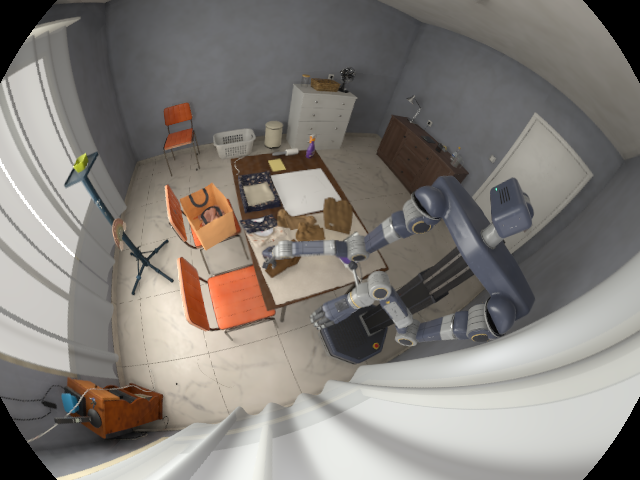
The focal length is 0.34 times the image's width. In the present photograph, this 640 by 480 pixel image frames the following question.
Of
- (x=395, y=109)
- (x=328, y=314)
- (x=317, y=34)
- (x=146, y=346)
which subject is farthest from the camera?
(x=395, y=109)

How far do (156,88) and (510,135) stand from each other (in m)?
4.28

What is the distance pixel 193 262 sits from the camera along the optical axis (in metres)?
1.77

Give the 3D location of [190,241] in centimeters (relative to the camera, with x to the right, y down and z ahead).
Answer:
(-129.2, 1.5, 187.4)

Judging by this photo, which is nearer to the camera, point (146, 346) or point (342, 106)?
point (146, 346)

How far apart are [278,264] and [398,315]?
686 millimetres

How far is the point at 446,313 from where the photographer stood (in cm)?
198.1

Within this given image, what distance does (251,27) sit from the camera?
152.4 cm

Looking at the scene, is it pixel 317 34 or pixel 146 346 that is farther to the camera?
pixel 317 34

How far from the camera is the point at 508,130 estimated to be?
1.59m

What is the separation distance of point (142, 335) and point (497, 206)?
2330 millimetres

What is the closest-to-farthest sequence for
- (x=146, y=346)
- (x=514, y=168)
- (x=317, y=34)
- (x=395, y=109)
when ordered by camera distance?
(x=146, y=346) → (x=514, y=168) → (x=317, y=34) → (x=395, y=109)

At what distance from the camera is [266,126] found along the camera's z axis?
266.2 cm

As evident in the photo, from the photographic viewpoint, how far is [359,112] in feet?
10.57

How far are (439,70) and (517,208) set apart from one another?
3.23 m

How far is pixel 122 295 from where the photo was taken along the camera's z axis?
1.38 metres

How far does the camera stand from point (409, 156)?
2757 millimetres

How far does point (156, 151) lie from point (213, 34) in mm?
1805

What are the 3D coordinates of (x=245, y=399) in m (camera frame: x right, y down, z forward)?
(-0.563, 1.205, 1.240)

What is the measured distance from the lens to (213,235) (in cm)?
132.5

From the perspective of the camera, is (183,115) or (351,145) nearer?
(183,115)

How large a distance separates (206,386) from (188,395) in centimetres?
18.7

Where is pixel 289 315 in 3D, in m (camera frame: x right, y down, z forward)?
(-0.255, 0.631, 1.705)
